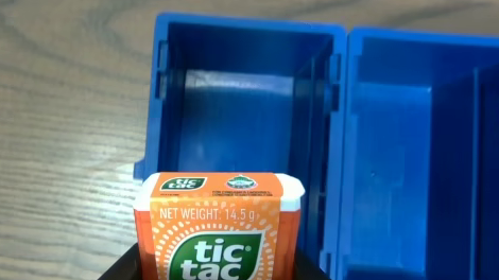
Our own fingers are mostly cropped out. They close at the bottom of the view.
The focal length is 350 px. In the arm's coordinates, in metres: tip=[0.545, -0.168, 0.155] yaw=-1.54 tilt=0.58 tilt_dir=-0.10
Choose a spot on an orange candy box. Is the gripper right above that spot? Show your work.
Orange candy box: at (220, 251)
Where the gripper would land: (211, 267)
Gap right in the image ≈ 0.001 m
Gap up in the image ≈ 0.010 m
Image right, in the arm's axes = (cos(yaw), sin(yaw)) = (cos(-1.54), sin(-1.54)) = (0.031, -1.000)
Image up, in the arm's axes = (-sin(yaw), cos(yaw)) = (1.000, 0.031)
Move = gap right × image right + gap up × image up = 0.001 × (0.031, -1.000) + 0.010 × (1.000, 0.031) = (0.010, -0.001) m
Goal = tip + move = (0.545, -0.168) + (0.010, -0.001) = (0.555, -0.169) m
Length of the move = √(0.010² + (-0.001)²) = 0.010 m
Lined up (within 0.02 m)? 0.010 < 0.02, so yes
